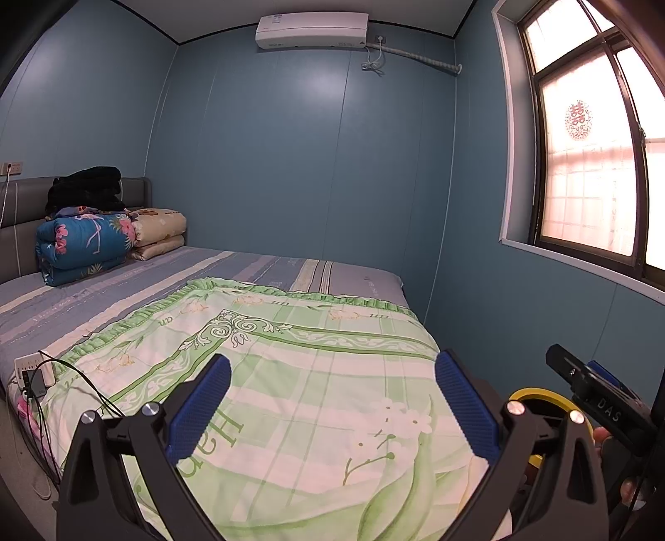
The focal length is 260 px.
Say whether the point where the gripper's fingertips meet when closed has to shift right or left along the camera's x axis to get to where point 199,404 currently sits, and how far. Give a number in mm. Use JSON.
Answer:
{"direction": "left", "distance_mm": 51}

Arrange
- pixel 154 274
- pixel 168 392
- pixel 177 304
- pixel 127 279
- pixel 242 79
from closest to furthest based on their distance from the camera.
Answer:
pixel 168 392, pixel 177 304, pixel 127 279, pixel 154 274, pixel 242 79

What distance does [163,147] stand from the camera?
68.76 inches

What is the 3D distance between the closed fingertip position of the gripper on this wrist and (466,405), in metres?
0.073

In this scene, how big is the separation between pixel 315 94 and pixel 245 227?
1.186 m

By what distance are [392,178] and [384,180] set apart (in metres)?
0.060

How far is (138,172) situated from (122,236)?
1.191 meters

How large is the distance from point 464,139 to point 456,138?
16.4cm

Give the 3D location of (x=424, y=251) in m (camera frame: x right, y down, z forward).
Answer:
(0.682, -0.233, 1.796)

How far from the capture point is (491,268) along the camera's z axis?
3.384 ft

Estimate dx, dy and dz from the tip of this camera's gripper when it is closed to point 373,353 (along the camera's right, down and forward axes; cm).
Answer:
(10.7, 15.0, 51.2)

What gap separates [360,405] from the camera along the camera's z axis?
466 mm

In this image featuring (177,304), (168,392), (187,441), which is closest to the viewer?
(187,441)

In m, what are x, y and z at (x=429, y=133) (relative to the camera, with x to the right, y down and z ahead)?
(0.715, -1.099, 1.559)

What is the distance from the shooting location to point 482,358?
97.6 cm

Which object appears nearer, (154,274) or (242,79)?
(154,274)

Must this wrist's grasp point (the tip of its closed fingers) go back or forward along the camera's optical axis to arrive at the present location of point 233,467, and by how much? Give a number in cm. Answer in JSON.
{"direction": "forward", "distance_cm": 15.3}

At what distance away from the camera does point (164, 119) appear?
65.72 inches

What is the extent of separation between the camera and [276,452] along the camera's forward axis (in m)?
0.331

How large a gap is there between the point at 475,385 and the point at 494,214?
1251 mm

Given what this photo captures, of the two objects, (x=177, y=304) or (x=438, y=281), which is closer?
(x=177, y=304)

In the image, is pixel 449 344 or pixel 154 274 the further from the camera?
pixel 449 344

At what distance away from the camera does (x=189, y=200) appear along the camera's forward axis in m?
1.863

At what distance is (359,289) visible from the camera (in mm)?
1289

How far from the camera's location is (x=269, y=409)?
0.430 metres

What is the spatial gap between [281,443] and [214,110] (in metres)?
2.335

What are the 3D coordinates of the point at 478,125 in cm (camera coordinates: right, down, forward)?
(88.7, -95.8, 114.8)
